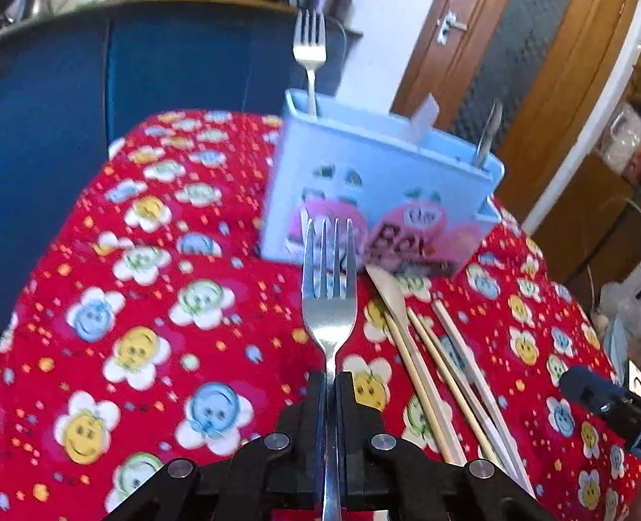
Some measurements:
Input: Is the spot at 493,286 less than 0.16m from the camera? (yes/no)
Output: no
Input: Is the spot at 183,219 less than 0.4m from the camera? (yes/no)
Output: yes
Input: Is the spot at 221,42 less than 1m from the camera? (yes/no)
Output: yes
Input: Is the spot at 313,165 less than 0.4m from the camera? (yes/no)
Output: yes
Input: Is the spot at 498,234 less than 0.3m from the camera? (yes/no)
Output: no
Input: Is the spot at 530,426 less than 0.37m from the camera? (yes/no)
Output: yes
